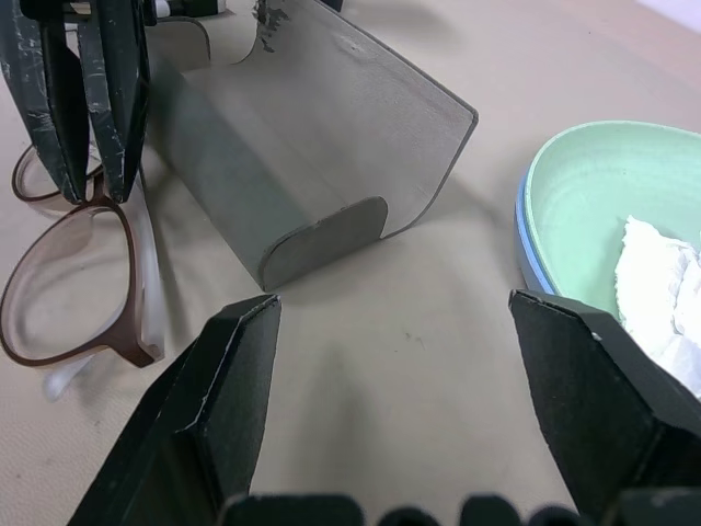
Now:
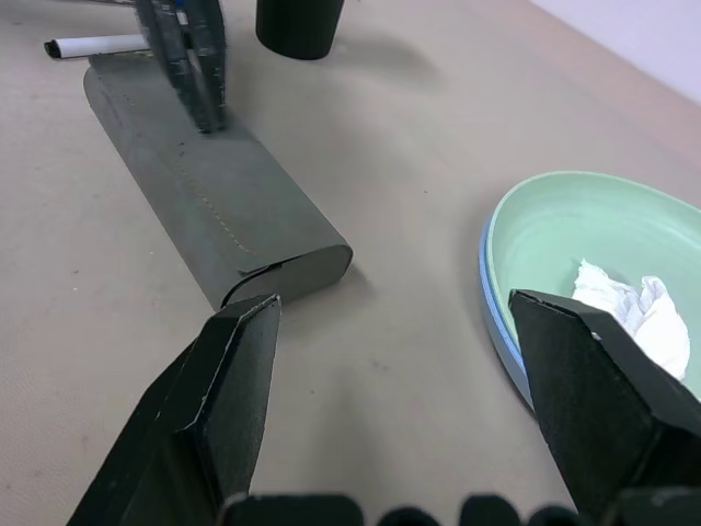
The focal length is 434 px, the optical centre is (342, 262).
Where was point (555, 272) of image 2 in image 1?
[599, 230]
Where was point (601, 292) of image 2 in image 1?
[652, 250]
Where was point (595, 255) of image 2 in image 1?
[642, 211]
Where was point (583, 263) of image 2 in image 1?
[629, 220]
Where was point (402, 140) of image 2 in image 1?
hidden
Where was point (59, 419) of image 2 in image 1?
[70, 402]
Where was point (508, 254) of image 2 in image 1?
[546, 214]
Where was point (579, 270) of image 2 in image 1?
[626, 227]
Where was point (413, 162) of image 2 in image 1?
hidden
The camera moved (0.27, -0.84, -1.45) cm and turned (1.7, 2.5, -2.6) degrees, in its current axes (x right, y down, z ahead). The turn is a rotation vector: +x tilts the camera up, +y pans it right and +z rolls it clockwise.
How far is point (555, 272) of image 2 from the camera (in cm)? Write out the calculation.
Match in image 1: (599, 230)
Lens distortion: small
Corrected for the turn = (599, 230) rotated by (-1.7, -2.5, 2.6) degrees = (575, 255)
Disparity in x = 575 - 555 = 20 px
Pixels from centre = 575 - 342 = 233 px
Depth = (focal length * move right - pixels from centre * move ahead) / disparity = (434 * 0.27 - 233 * (-1.45)) / 20 = (117.18 - (-337.85)) / 20 = 455.03 / 20 = 22.8 cm
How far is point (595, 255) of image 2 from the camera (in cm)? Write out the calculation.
Match in image 1: (642, 211)
Lens distortion: small
Corrected for the turn = (642, 211) rotated by (-1.7, -2.5, 2.6) degrees = (616, 238)
Disparity in x = 616 - 595 = 21 px
Pixels from centre = 616 - 342 = 274 px
Depth = (focal length * move right - pixels from centre * move ahead) / disparity = (434 * 0.27 - 274 * (-1.45)) / 21 = (117.18 - (-397.3)) / 21 = 514.48 / 21 = 24.5 cm
